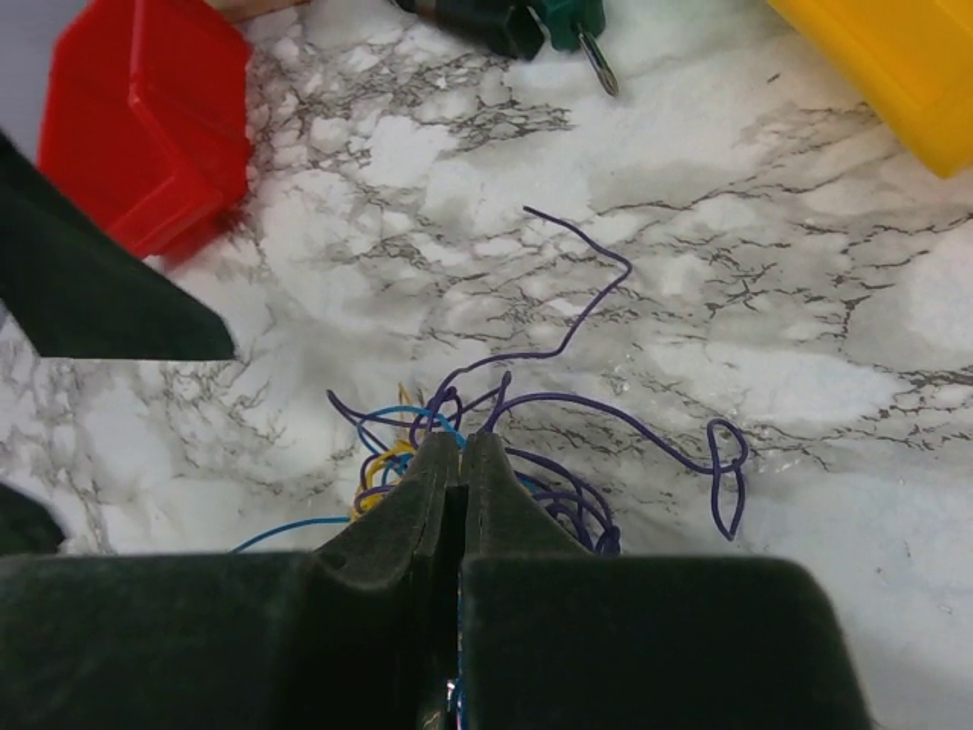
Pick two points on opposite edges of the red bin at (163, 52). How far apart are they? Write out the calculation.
Actual span ~ 13.5 cm
Opposite edges: (43, 129), (245, 129)
Apparent span = 245 - 43 = 202 px
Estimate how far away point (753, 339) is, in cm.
19.7
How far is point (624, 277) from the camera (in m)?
0.227
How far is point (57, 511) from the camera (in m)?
0.422
